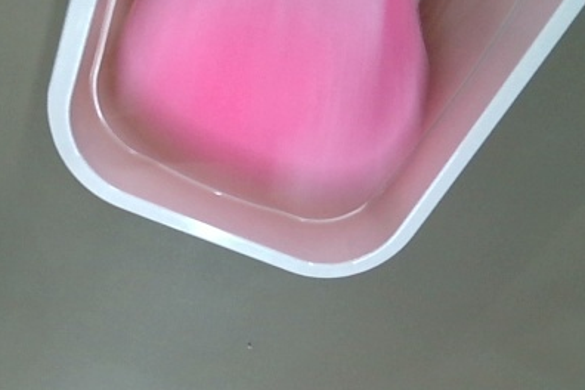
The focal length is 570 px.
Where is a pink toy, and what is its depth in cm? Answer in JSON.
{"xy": [271, 53], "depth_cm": 33.7}
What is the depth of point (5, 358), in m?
0.630
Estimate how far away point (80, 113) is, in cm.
32.5
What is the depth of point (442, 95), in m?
0.357
